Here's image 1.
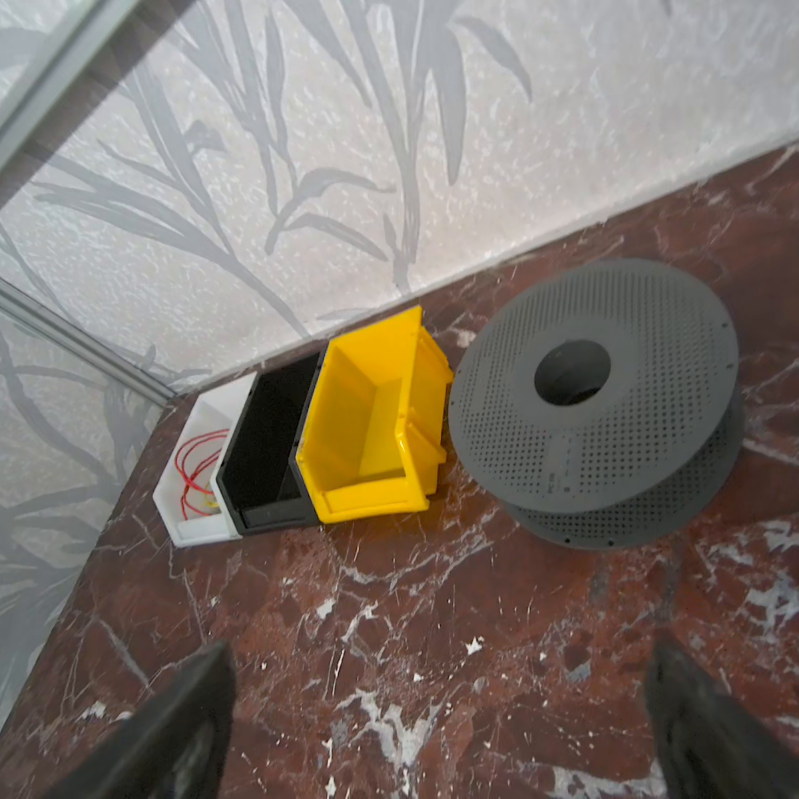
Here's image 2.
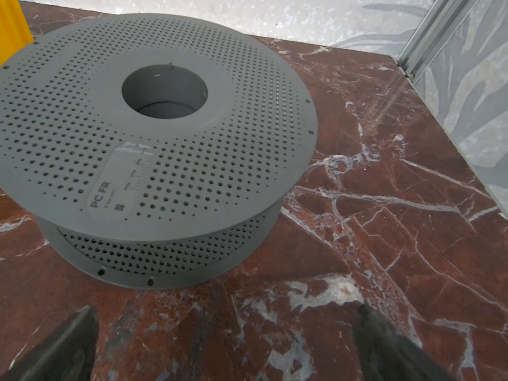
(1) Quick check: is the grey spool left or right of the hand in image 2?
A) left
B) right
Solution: A
